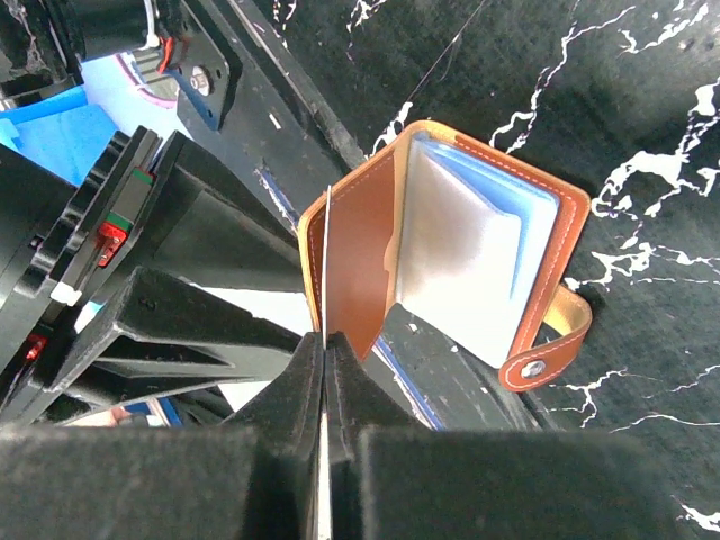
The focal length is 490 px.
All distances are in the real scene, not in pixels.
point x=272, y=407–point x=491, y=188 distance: 122 mm
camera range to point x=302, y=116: 279 mm
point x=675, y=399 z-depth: 183 mm
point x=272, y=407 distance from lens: 84 mm
